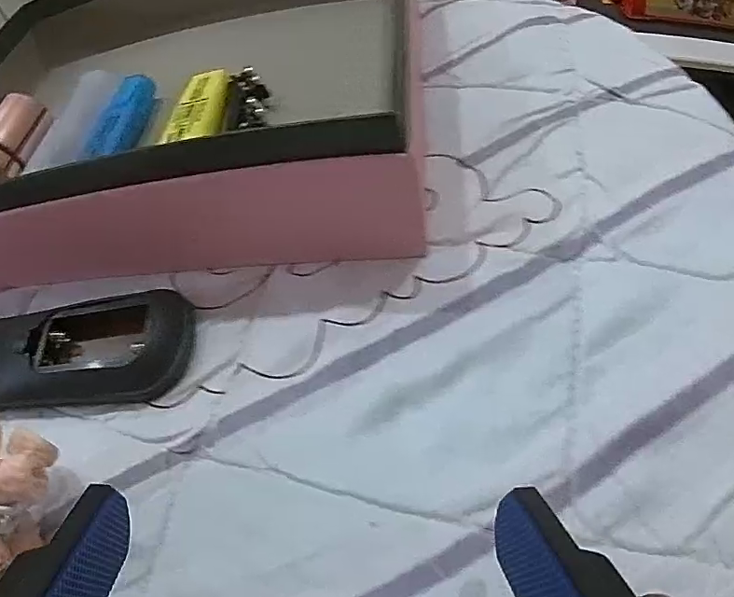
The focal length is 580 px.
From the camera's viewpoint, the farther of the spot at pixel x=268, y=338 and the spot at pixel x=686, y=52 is the spot at pixel x=686, y=52.
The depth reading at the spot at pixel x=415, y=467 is 15.4 cm.
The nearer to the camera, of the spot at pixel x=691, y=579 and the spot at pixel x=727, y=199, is the spot at pixel x=691, y=579.
